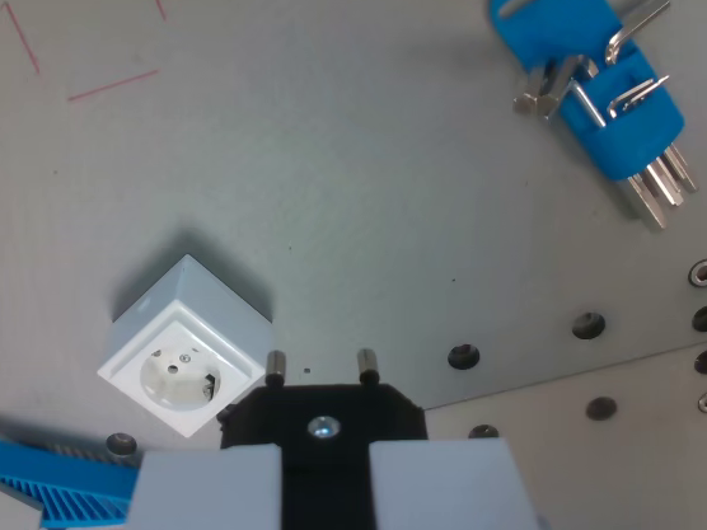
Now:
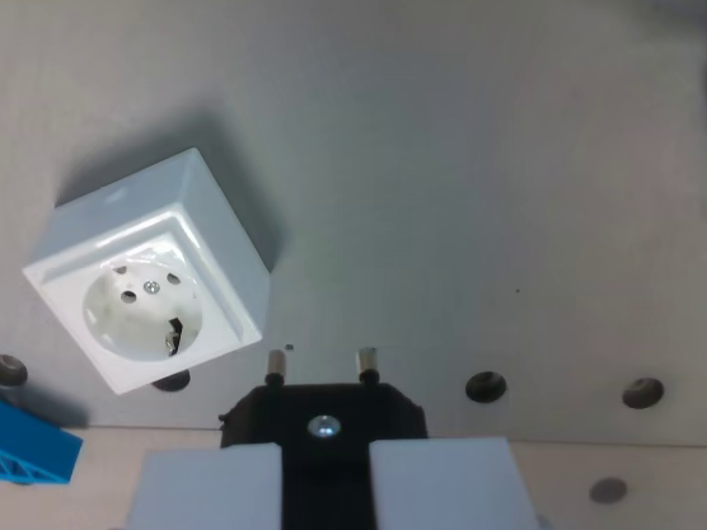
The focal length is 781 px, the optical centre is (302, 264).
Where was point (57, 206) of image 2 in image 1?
[114, 320]
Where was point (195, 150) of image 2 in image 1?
[187, 256]
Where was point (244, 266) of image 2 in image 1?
[243, 324]
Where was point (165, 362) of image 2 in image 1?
[208, 406]
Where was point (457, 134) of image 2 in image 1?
[358, 189]
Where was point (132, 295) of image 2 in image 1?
[175, 367]
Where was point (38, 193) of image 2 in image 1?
[99, 317]
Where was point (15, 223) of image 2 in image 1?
[91, 340]
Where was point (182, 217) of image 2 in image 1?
[183, 308]
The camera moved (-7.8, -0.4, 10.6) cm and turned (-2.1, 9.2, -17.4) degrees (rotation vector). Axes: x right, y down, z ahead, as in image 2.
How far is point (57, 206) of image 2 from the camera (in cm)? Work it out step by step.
Match in image 1: (114, 320)
Lens distortion: small
Corrected for the turn = (114, 320) rotated by (2.1, -9.2, 17.4) degrees = (-28, 212)
Disparity in x = -28 - 57 = -85 px
Pixels from centre = -28 - 302 = -330 px
Depth = (focal length * move right - pixels from centre * move ahead) / disparity = (781 * (-7.8) - (-330) * 10.6) / (-85) = (-6091.8 - (-3498)) / (-85) = -2593.8 / (-85) = 30.5 cm
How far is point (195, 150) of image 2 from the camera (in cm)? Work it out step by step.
Match in image 1: (187, 256)
Lens distortion: small
Corrected for the turn = (187, 256) rotated by (2.1, -9.2, 17.4) degrees = (69, 172)
Disparity in x = 69 - 195 = -126 px
Pixels from centre = 69 - 302 = -233 px
Depth = (focal length * move right - pixels from centre * move ahead) / disparity = (781 * (-7.8) - (-233) * 10.6) / (-126) = (-6091.8 - (-2469.8)) / (-126) = -3622 / (-126) = 28.7 cm
